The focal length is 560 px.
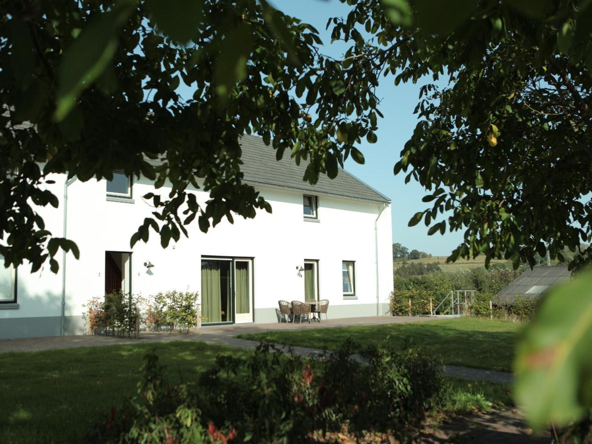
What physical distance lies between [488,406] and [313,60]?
4729mm

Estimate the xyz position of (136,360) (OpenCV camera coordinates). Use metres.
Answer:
(-2.87, 2.50, 10.05)

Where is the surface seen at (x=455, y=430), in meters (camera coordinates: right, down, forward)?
(1.69, 2.21, 5.95)

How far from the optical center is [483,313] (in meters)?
23.0

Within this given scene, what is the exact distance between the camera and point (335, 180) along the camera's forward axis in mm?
25407

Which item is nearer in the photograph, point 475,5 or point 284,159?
point 475,5

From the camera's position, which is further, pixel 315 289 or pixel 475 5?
pixel 315 289

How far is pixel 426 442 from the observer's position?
17.9 feet

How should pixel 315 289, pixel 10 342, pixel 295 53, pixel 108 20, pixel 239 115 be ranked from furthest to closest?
1. pixel 315 289
2. pixel 10 342
3. pixel 239 115
4. pixel 295 53
5. pixel 108 20

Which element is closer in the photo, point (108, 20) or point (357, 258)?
point (108, 20)

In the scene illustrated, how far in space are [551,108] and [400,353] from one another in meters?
3.51

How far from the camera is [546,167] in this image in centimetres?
588

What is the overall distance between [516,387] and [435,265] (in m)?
53.1

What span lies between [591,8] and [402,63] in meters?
6.82

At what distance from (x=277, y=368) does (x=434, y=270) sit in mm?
40292

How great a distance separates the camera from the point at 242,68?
66 cm

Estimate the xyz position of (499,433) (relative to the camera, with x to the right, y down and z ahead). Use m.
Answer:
(2.12, 2.21, 5.85)

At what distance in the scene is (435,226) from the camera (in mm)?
5344

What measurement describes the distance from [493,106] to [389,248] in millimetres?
20165

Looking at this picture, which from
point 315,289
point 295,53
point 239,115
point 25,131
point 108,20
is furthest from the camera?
point 315,289

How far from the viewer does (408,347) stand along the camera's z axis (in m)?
6.85

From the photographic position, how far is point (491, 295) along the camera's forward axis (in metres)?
23.8

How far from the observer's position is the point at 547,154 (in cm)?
618
